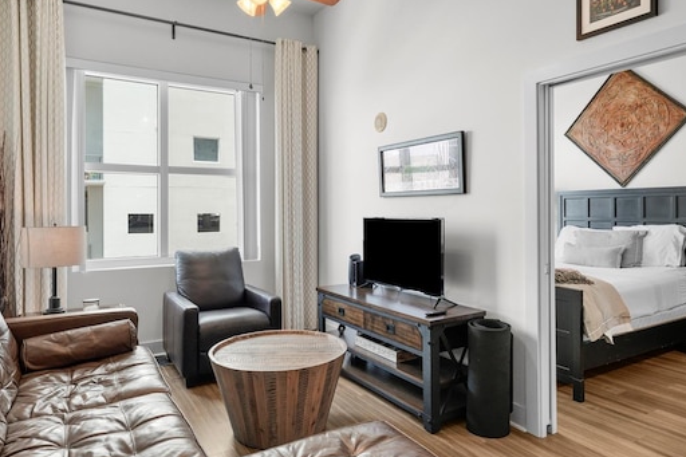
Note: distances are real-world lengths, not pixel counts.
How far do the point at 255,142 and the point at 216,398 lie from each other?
7.93ft

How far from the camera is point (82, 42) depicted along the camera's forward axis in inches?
145

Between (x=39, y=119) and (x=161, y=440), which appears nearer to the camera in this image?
(x=161, y=440)

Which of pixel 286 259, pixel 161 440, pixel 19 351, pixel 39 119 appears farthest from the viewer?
pixel 286 259

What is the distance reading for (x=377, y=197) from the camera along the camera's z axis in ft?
12.9

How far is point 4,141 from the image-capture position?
3266 millimetres

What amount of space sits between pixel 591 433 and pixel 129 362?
8.56 ft

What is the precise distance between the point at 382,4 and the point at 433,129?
49.5 inches

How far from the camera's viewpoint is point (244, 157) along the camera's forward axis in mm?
4468

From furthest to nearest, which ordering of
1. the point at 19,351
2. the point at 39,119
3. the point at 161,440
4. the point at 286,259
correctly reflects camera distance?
the point at 286,259
the point at 39,119
the point at 19,351
the point at 161,440

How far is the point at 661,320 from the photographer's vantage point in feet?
12.5

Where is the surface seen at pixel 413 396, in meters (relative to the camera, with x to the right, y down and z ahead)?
(0.45, 1.08, 3.00)

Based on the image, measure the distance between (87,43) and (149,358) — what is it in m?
2.66

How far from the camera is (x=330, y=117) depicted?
15.0 ft

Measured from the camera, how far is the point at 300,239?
453 cm

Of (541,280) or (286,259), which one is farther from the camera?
(286,259)

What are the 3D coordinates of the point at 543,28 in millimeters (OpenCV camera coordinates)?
(1097, -1094, 2543)

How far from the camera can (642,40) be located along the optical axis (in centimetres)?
210

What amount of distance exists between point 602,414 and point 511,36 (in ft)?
7.78

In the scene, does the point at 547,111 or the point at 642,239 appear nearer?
the point at 547,111

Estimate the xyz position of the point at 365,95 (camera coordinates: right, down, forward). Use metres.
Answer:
(0.19, -1.16, 4.05)

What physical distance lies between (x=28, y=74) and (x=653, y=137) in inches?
218

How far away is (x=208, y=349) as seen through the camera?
3314mm
